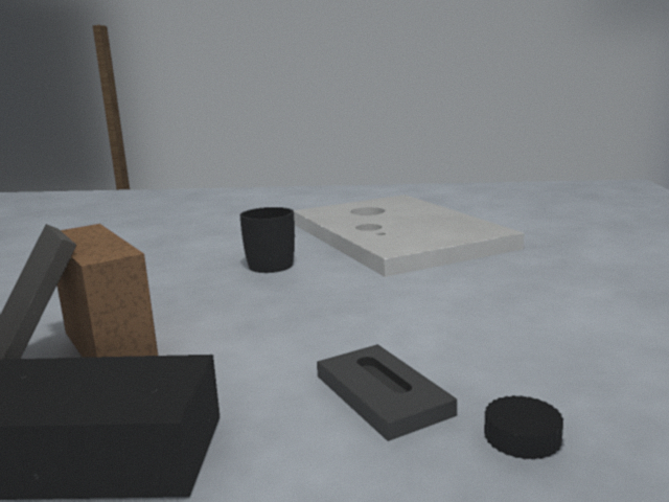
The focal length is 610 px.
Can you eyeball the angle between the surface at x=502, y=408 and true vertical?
90°.
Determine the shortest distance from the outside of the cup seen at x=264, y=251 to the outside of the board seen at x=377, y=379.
18.1 cm.
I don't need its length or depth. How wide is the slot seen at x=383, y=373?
1.1 cm.
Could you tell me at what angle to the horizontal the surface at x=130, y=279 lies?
90°.
